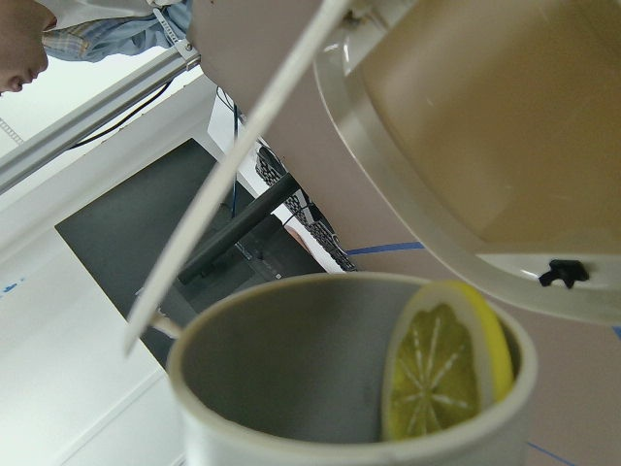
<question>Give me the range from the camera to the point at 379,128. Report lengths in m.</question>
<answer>Roughly 0.188 m.</answer>
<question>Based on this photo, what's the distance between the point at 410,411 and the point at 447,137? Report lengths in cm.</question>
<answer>Around 12.0 cm.</answer>
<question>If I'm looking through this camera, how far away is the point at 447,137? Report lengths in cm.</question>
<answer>Close to 19.8 cm.</answer>
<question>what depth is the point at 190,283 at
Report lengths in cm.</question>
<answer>I'd say 78.9 cm.</answer>
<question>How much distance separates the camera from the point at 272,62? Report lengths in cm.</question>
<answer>I'd estimate 50.2 cm.</answer>
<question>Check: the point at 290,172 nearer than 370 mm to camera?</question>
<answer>No.</answer>
